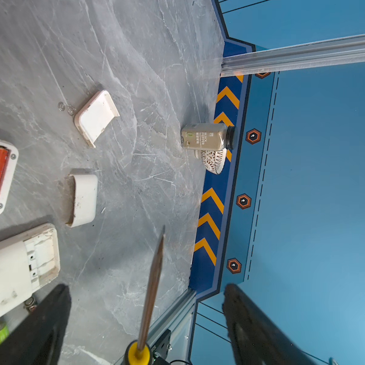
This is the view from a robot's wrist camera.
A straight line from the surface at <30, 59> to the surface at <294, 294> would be 76.0 cm long.
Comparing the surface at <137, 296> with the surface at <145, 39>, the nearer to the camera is the surface at <145, 39>.
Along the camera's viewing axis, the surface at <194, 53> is 44.6 cm out.
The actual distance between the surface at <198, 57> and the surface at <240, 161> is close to 34.7 cm.
